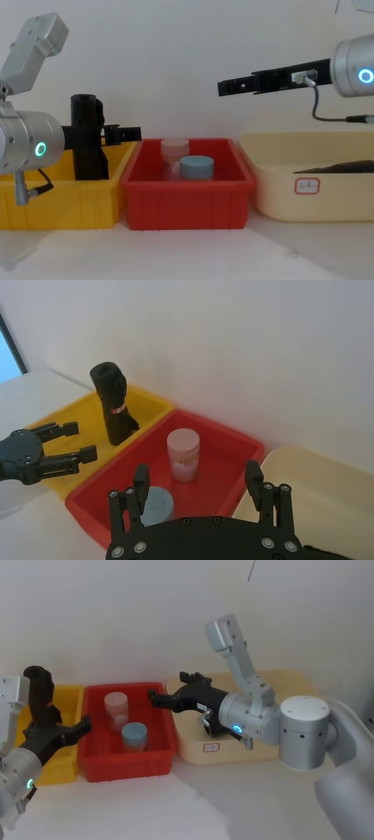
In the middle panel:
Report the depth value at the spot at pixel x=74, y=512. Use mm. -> about 273 mm
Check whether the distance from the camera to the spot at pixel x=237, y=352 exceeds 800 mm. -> nope
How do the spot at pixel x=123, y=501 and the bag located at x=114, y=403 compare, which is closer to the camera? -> the spot at pixel x=123, y=501
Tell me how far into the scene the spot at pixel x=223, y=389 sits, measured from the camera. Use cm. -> about 37.8 cm
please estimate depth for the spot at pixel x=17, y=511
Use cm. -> about 34.9 cm
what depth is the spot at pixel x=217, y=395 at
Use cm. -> about 39.2 cm
